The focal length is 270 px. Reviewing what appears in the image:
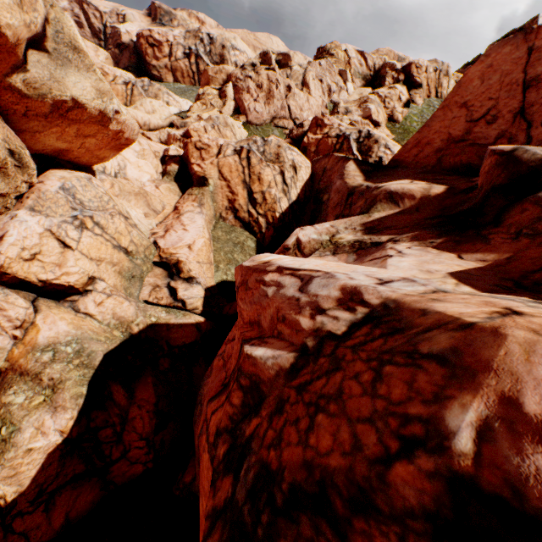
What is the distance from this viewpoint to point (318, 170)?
27297mm

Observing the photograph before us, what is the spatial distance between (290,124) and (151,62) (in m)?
67.8

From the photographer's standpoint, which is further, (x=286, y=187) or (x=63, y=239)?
(x=286, y=187)

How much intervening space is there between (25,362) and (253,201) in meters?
18.1

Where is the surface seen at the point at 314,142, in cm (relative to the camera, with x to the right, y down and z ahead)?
(487, -1432, 3025)

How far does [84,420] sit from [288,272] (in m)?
10.00

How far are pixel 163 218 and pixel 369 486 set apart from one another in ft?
72.1

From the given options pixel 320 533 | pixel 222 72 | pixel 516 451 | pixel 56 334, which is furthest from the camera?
pixel 222 72

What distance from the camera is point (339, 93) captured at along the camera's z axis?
4444cm

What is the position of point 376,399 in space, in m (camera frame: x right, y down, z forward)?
(1.40, 1.70, 3.60)

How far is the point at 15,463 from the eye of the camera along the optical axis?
923 cm

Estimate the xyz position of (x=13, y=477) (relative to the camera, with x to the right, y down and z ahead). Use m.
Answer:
(-8.76, 7.03, 9.23)

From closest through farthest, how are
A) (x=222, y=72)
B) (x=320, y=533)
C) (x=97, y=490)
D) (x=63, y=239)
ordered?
(x=320, y=533) → (x=97, y=490) → (x=63, y=239) → (x=222, y=72)

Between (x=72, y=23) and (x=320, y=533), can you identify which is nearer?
(x=320, y=533)

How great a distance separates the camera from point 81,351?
38.0 feet

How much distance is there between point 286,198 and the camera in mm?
24594

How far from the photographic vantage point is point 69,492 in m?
9.84

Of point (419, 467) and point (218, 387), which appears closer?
point (419, 467)

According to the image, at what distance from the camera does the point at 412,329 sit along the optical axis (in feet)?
14.4

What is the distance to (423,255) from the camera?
9.51 metres

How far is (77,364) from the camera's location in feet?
37.2

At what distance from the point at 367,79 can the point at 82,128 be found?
53944 millimetres

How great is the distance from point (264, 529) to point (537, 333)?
4297mm
